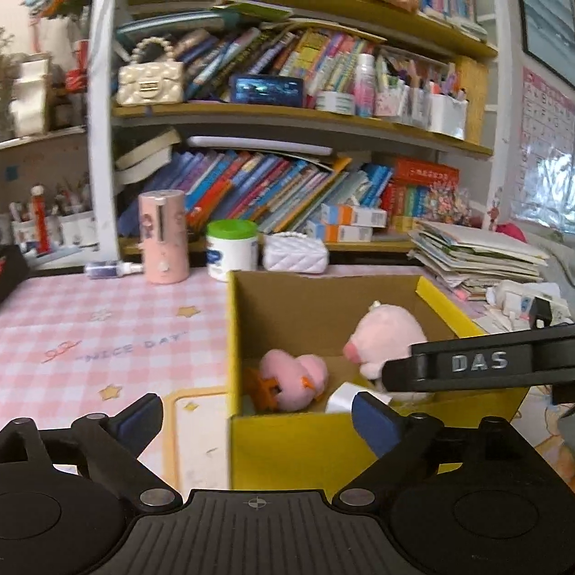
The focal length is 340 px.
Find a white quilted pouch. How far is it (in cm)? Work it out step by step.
Location: (286, 252)
Edge pixels: (263, 250), (328, 254)
Apparent size = sqrt((328 - 263)^2 + (254 - 250)^2) = 65 px
Real size ≈ 12.7 cm
Depth = focal length * real size / apparent size = 340 * 12.7 / 65 = 66.4 cm
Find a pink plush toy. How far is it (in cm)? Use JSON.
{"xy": [383, 337], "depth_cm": 31.0}
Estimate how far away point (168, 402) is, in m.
0.359
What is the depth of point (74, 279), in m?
0.636
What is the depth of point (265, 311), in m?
0.400
